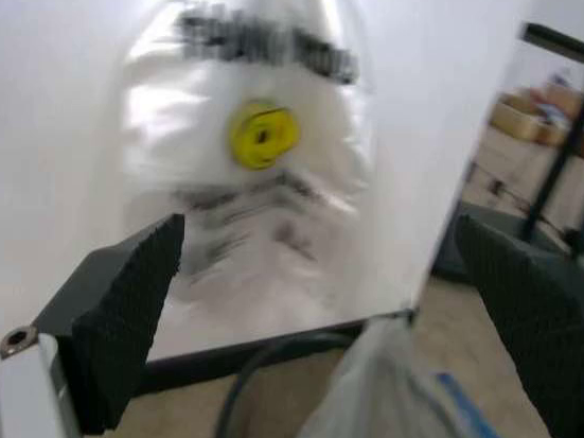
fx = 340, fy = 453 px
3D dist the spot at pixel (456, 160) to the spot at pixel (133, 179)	23.2 inches
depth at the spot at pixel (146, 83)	13.3 inches
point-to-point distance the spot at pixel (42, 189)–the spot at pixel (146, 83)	5.7 inches
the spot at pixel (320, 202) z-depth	18.4 inches
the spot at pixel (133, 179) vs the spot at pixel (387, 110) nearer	the spot at pixel (133, 179)
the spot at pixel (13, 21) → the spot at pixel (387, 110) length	18.0 inches
